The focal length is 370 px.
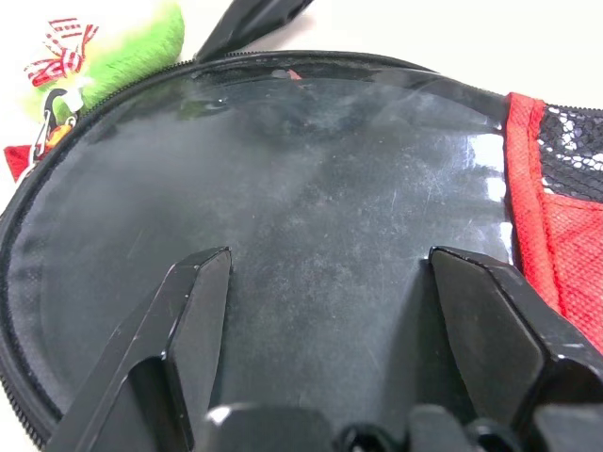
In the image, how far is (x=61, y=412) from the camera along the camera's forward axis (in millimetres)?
84

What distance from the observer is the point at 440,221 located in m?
0.112

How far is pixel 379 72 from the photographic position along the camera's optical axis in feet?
0.491

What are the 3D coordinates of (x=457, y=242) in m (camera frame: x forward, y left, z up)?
(0.108, -0.046, -0.004)

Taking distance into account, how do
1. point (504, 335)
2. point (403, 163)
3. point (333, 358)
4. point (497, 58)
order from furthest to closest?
point (497, 58)
point (403, 163)
point (333, 358)
point (504, 335)

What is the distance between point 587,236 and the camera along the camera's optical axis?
103 millimetres

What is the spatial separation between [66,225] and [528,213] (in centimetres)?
14.6

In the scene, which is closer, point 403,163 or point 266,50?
point 403,163

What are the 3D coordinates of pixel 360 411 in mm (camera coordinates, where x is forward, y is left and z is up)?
(87, -14, -43)

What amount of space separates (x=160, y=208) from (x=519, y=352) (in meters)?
0.107

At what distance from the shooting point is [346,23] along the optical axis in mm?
185

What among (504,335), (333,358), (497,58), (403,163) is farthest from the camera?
(497,58)

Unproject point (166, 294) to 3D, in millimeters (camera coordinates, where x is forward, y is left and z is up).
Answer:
(71, 26, -13)

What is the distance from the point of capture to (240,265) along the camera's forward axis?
109 mm

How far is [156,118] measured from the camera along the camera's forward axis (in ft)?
0.474

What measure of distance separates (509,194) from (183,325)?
4.02 inches

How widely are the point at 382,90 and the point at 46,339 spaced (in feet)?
0.456

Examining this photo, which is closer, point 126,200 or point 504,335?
point 504,335

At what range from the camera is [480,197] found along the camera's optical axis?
0.376 ft

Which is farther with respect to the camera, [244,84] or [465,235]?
[244,84]

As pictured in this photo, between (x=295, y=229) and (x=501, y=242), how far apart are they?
6.0cm

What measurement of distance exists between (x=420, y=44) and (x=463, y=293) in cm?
13.8

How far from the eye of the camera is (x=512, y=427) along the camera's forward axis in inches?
2.56
